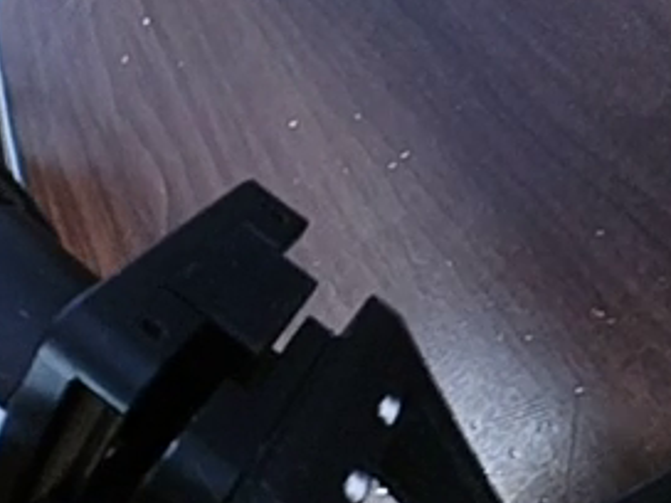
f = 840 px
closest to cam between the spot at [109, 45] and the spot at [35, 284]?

spot at [35, 284]

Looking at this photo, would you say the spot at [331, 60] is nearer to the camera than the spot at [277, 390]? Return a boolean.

false

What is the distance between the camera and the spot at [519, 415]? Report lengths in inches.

9.2

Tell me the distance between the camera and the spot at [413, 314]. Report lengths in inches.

10.4

